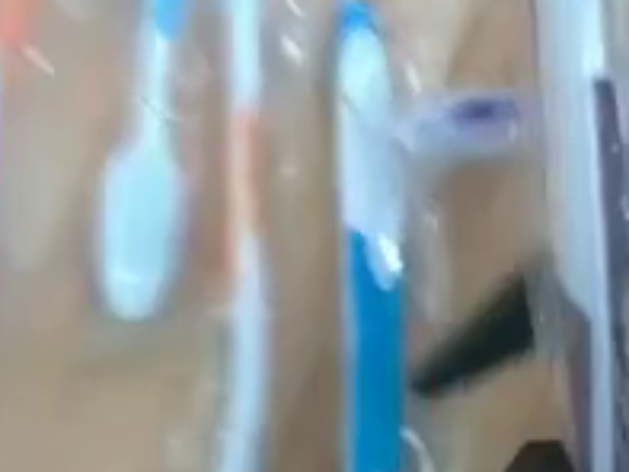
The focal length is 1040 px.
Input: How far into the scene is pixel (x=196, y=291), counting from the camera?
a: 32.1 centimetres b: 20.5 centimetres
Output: b: 20.5 centimetres
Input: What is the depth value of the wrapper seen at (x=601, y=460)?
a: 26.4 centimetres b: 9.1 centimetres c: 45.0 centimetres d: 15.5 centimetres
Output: b: 9.1 centimetres
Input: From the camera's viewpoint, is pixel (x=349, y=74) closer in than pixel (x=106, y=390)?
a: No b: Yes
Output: a: No
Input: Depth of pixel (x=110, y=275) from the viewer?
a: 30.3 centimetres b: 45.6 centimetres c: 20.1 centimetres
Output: c: 20.1 centimetres
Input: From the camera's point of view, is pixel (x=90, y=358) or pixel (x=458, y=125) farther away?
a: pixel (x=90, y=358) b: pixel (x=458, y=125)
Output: b: pixel (x=458, y=125)
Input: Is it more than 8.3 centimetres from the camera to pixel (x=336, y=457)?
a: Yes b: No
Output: a: Yes
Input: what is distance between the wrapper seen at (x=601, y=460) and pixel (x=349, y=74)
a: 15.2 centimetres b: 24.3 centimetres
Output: a: 15.2 centimetres
